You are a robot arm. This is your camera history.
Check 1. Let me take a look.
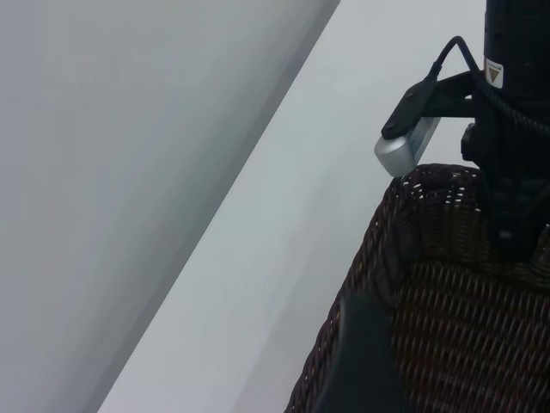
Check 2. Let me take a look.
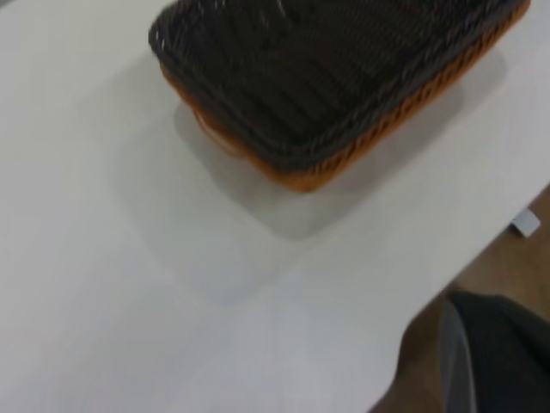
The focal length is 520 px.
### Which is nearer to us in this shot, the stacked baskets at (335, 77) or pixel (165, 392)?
pixel (165, 392)

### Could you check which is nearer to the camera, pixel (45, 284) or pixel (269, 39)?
pixel (45, 284)

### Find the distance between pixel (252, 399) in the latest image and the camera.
16.3 in

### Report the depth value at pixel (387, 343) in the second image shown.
16.9 in

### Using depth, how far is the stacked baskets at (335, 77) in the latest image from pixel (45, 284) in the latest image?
12.8 in

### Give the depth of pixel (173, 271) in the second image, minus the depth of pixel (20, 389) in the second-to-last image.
-7.5 in

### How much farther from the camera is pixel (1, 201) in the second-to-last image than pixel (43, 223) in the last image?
2.9 in

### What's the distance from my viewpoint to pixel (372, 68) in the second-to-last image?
27.7 in

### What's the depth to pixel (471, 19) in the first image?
26.7 in

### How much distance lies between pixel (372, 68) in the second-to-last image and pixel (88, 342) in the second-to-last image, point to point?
20.7 in

